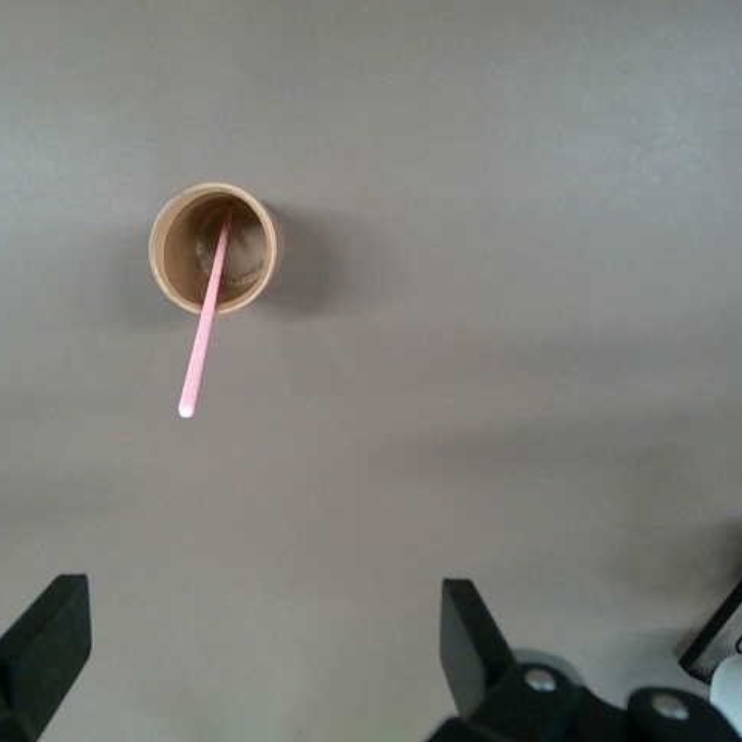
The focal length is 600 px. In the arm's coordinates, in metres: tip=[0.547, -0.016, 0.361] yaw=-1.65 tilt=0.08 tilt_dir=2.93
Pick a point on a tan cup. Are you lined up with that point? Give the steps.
Tan cup: pixel (176, 269)
Spot straight below the gripper: (297, 359)
Error right in the image ≈ -0.080 m
Error up in the image ≈ 0.081 m
Image right, in the arm's axes = (cos(yaw), sin(yaw)) = (cos(-1.65), sin(-1.65)) = (-0.079, -0.997)
Image up, in the arm's axes = (-sin(yaw), cos(yaw)) = (0.997, -0.079)
Move = error right * image right + error up * image up = -0.080 * (-0.079, -0.997) + 0.081 * (0.997, -0.079) = (0.087, 0.073) m
Goal = tip + move = (0.547, -0.016) + (0.087, 0.073) = (0.634, 0.057) m
Length of the move = sqrt(0.087^2 + 0.073^2) = 0.114 m
Lined up (within 0.02 m)? 0.114 >= 0.02, so no
